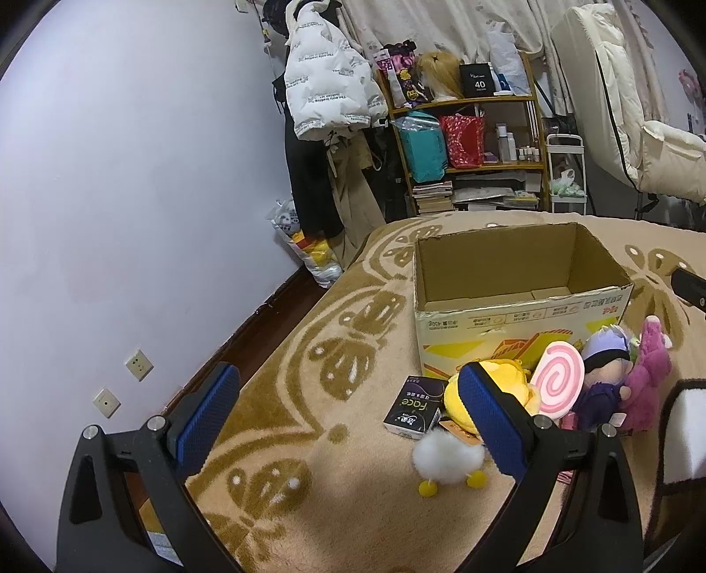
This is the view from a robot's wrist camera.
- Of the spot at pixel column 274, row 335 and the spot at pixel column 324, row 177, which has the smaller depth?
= spot at pixel column 324, row 177
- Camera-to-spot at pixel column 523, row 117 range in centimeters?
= 97.0
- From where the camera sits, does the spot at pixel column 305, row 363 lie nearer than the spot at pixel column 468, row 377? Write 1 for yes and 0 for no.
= 0
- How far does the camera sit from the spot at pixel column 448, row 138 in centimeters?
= 102.9
